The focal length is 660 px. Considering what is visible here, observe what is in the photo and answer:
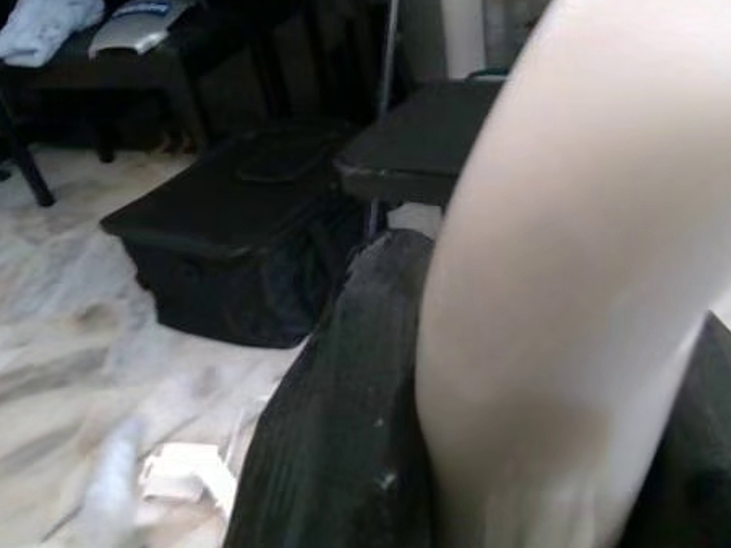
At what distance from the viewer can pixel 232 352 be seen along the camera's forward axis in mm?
1149

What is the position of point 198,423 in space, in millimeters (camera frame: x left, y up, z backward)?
(263, -234, -1037)

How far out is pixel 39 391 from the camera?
3.784 ft

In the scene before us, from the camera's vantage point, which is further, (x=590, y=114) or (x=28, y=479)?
(x=28, y=479)

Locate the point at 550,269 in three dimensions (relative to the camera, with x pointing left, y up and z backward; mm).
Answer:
(-19, 1, -66)

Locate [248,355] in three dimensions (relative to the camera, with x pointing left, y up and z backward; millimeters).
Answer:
(203, -139, -1134)

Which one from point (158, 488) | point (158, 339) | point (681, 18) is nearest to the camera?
point (681, 18)

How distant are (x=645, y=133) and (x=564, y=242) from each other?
13 millimetres

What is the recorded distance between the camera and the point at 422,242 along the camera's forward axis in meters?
0.081

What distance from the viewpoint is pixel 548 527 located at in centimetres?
6.4

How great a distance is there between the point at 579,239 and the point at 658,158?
1.1 centimetres

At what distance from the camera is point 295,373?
0.221 ft

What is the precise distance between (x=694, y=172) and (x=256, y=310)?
1.048 meters

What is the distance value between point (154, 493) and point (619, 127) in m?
0.995

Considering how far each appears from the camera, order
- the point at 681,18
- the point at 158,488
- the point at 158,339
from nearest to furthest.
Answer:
the point at 681,18
the point at 158,488
the point at 158,339

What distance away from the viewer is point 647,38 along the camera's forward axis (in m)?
0.060

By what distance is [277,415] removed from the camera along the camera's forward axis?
2.49 inches

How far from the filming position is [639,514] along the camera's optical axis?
0.064m

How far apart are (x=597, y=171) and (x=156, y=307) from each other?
1.222 metres

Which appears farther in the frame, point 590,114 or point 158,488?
point 158,488

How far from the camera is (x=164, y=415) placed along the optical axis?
106.0cm

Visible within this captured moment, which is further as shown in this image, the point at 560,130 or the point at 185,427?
the point at 185,427
